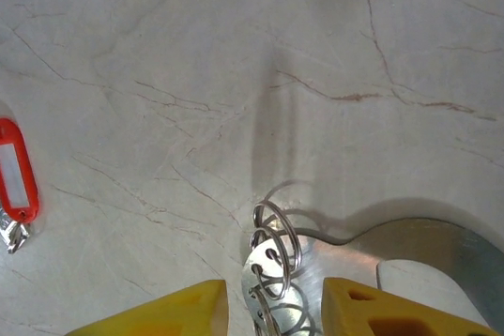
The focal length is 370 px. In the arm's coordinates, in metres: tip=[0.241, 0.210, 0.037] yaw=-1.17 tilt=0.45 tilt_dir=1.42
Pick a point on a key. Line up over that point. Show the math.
Key: at (11, 169)
Going straight down, the gripper lands at: (306, 252)
Offset right in the image ~ -0.139 m
Offset up in the image ~ 0.015 m
Image right, in the arm's axes = (cos(yaw), sin(yaw)) = (cos(-1.17), sin(-1.17)) = (0.390, -0.921)
Image up, in the arm's axes = (-sin(yaw), cos(yaw)) = (0.921, 0.390)
Move = offset right * image right + offset up * image up = -0.139 * (0.390, -0.921) + 0.015 * (0.921, 0.390) = (-0.040, 0.134) m
New position = tip + move = (0.241, 0.210) + (-0.040, 0.134) = (0.201, 0.344) m
Length of the move = sqrt((-0.040)**2 + 0.134**2) = 0.140 m
Already lined up (within 0.02 m)? 0.140 >= 0.02, so no
